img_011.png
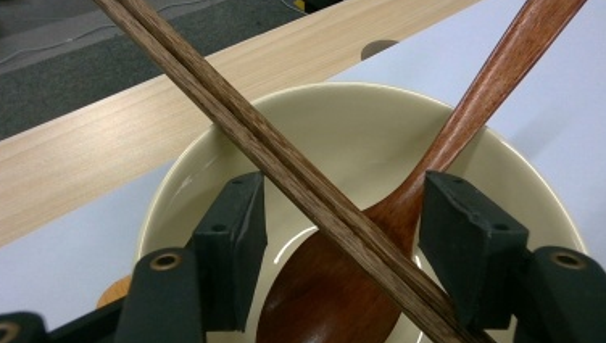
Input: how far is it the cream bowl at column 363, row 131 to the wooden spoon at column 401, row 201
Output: 0.033 m
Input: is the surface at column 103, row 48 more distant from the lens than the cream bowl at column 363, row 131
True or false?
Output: True
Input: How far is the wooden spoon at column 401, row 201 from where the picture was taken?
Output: 0.115 m
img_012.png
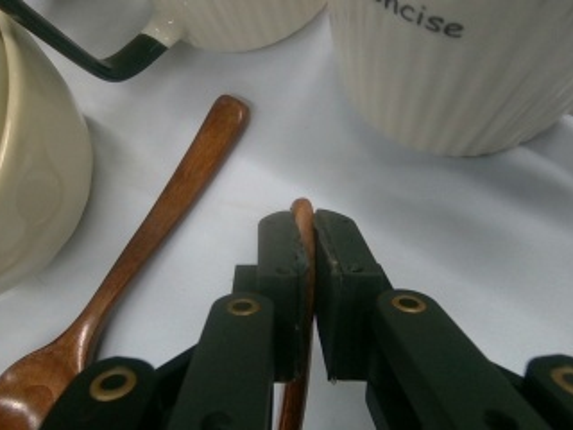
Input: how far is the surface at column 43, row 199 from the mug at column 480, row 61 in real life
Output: 0.125 m
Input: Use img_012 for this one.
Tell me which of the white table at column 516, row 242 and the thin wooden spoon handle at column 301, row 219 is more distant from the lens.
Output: The white table
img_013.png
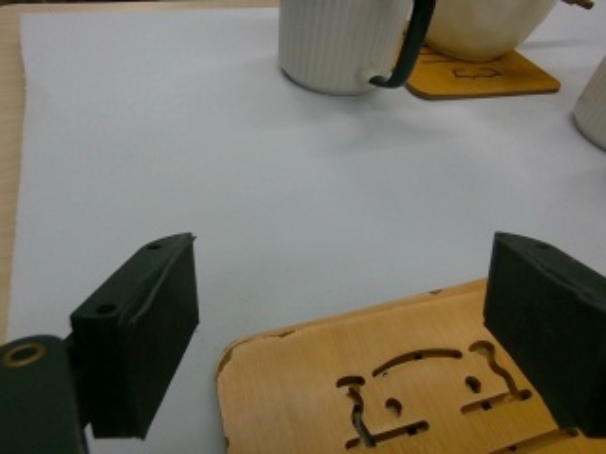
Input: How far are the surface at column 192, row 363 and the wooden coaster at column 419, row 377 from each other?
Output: 0.081 m
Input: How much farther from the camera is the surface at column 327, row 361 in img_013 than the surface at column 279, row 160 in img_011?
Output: 0.057 m
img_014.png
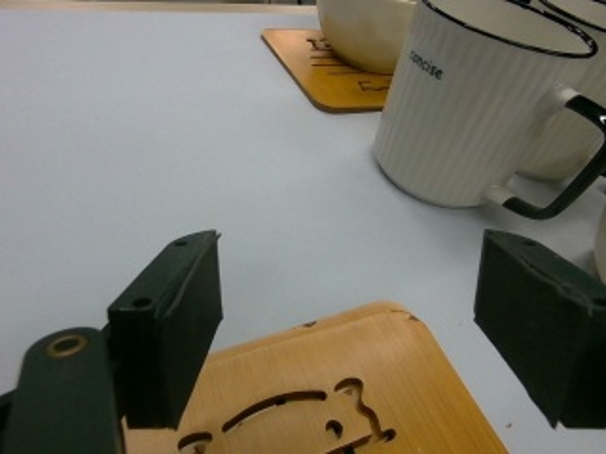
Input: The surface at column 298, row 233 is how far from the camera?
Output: 0.206 m
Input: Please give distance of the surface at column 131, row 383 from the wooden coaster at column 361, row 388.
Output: 0.095 m
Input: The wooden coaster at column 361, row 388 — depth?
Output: 0.144 m
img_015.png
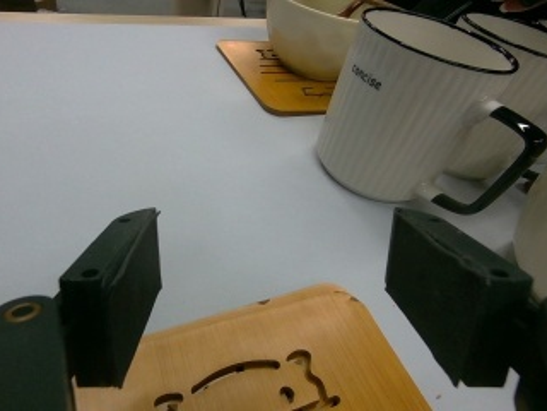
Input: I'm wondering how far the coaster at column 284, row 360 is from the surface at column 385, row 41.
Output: 0.162 m
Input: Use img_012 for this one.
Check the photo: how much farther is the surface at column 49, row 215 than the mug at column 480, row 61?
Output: 0.043 m
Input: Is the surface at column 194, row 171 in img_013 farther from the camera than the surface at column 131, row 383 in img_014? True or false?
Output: True
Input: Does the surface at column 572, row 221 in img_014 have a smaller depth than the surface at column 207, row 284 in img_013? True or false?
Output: False
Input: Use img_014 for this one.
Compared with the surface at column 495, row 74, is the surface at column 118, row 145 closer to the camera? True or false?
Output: False
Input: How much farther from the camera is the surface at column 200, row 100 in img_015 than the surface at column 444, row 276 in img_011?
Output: 0.217 m
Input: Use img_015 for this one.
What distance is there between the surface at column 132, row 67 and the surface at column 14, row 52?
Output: 0.093 m
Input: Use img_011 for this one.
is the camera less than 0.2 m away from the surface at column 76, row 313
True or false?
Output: True
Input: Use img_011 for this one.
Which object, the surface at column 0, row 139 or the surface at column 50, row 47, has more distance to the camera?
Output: The surface at column 50, row 47
